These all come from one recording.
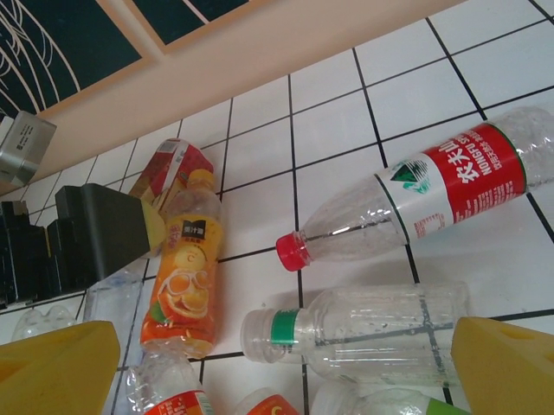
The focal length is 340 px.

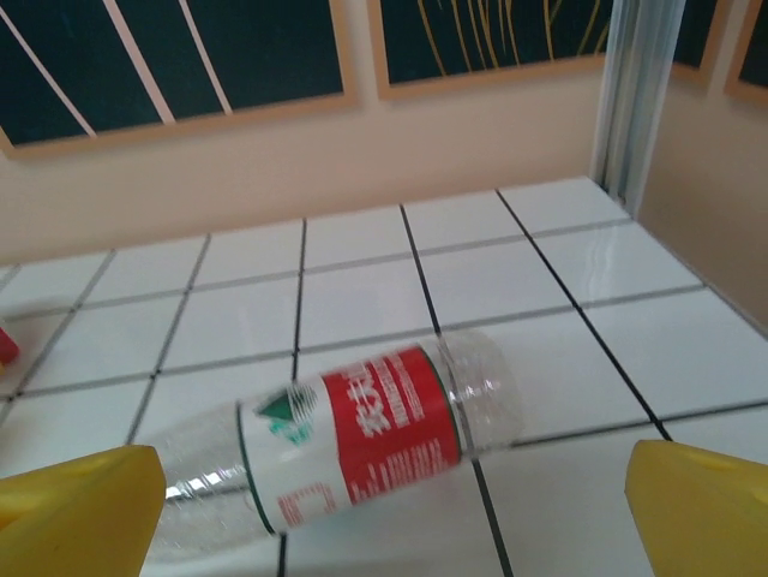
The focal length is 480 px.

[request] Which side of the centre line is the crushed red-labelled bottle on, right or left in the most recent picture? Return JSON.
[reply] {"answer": "left"}
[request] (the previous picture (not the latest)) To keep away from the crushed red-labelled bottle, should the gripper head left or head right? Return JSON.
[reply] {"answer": "left"}
